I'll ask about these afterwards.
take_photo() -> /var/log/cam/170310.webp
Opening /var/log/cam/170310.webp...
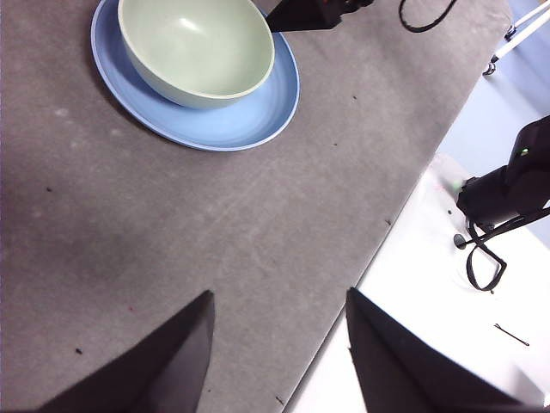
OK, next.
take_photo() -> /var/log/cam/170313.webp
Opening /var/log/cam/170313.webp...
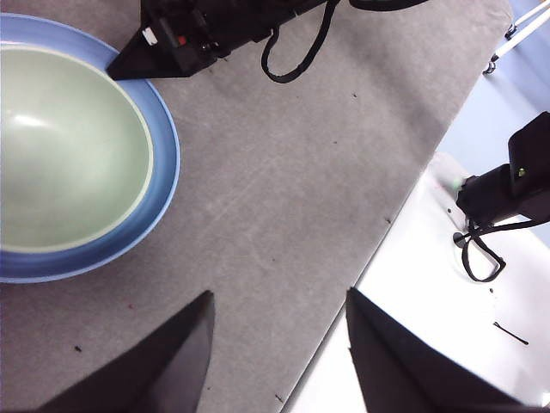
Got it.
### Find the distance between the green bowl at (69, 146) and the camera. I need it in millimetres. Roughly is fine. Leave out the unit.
304

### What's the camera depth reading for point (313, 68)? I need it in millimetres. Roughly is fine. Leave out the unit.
468

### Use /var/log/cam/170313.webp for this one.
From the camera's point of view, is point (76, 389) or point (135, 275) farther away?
point (135, 275)

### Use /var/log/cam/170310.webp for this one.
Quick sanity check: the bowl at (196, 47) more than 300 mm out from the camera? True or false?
True.

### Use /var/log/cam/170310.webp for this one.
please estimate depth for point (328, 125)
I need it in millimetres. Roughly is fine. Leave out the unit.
453

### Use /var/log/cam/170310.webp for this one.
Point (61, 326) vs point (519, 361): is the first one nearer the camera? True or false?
True.

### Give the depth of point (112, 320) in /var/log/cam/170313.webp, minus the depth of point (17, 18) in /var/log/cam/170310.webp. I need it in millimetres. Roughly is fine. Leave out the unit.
-47

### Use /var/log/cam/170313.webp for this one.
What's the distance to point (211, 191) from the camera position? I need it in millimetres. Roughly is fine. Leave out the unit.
358

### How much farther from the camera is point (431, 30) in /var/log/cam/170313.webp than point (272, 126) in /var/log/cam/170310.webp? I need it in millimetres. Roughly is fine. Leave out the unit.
212

